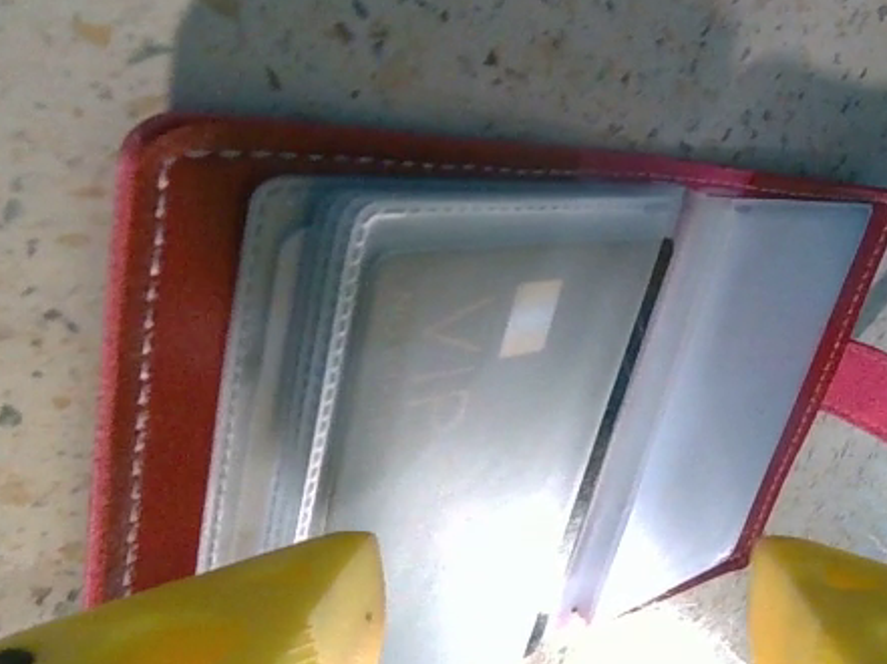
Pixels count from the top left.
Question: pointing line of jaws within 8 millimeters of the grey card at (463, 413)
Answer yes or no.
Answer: No

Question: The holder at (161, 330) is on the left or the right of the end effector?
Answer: left

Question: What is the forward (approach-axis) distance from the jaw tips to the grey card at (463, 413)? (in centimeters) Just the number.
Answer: 1.5

